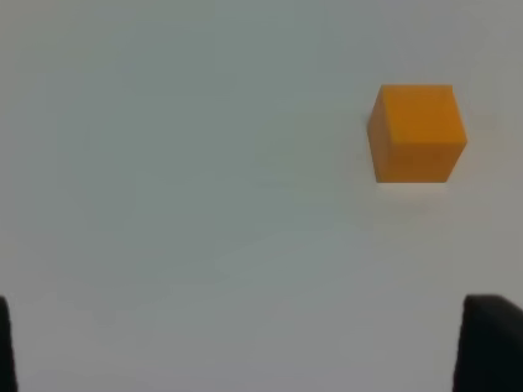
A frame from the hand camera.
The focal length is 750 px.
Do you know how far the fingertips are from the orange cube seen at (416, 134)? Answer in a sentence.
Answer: Distance from the claw tips to the orange cube seen at (416, 134) is estimated at 11 in.
